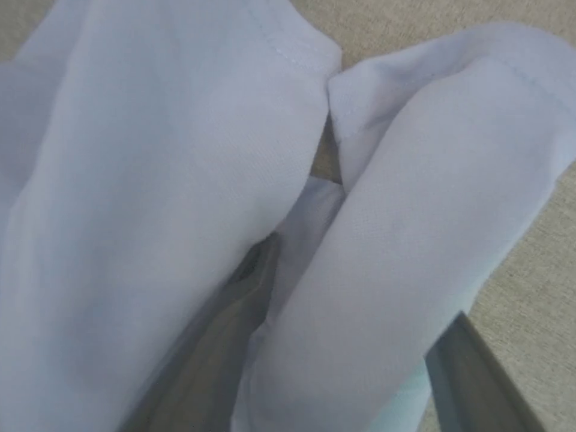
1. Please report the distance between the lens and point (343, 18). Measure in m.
around 0.128 metres
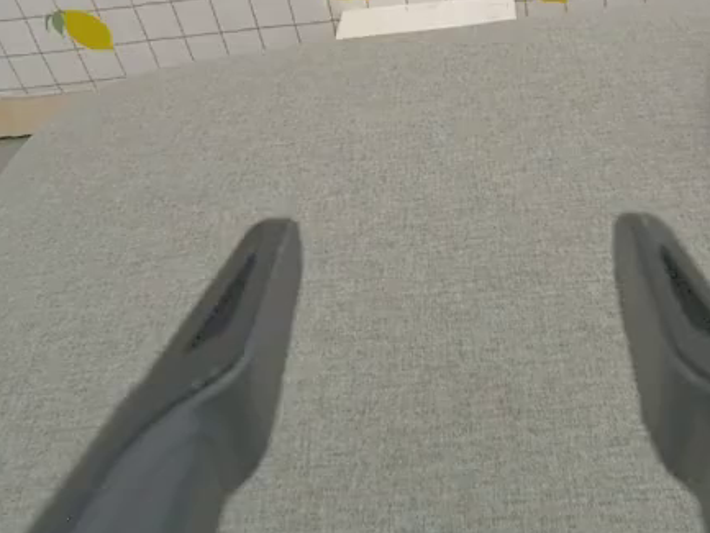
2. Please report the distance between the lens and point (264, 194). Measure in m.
around 0.370 metres
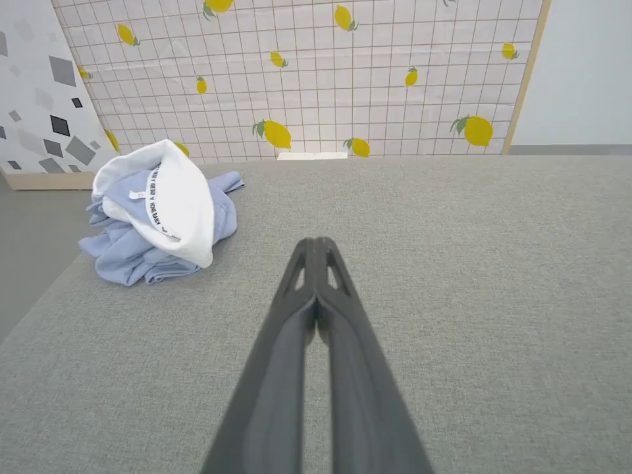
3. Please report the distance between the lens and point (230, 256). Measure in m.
around 0.316 metres
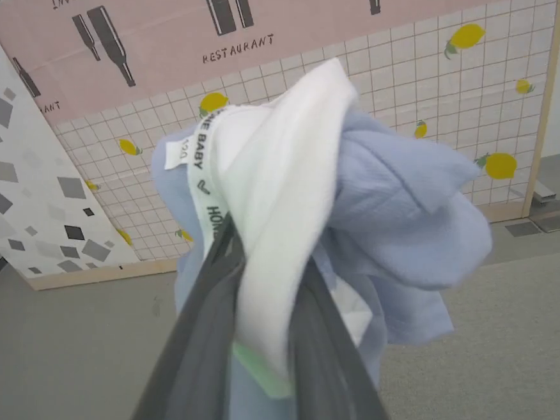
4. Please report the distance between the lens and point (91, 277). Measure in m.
around 1.156 metres
